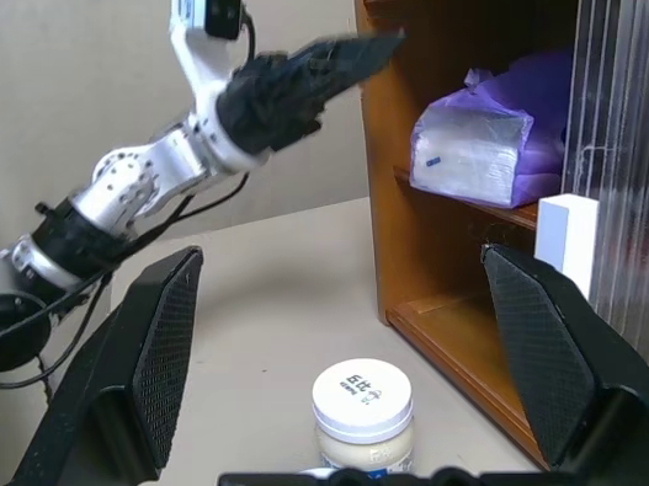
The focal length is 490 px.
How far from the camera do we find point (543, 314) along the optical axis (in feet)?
0.278

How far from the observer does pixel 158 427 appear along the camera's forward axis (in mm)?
76

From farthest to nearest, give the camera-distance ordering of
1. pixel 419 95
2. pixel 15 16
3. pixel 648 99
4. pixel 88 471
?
pixel 15 16 → pixel 419 95 → pixel 648 99 → pixel 88 471

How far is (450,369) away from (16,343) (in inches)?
12.54

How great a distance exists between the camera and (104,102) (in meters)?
0.867

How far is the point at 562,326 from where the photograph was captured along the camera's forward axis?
0.079m

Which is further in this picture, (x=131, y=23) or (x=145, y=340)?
(x=131, y=23)

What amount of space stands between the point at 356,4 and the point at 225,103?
14.0 cm

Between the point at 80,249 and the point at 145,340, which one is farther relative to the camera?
the point at 80,249

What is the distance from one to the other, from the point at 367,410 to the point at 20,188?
0.867 m

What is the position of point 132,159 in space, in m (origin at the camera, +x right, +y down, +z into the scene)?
(-0.138, -0.060, 0.342)

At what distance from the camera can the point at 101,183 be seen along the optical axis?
0.340 m

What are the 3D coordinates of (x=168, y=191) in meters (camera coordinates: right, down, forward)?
(-0.116, -0.038, 0.354)

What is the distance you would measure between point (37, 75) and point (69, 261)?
0.652 m

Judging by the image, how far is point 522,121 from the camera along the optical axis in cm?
28.4

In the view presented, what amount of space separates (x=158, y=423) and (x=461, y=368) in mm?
327

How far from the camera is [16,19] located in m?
0.784

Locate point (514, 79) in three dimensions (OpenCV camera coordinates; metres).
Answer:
(0.124, -0.107, 0.319)

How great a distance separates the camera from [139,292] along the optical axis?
0.085 m

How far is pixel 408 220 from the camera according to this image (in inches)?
16.78

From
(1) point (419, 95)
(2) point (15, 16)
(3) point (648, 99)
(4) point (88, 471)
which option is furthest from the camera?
(2) point (15, 16)

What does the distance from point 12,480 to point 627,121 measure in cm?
23.7
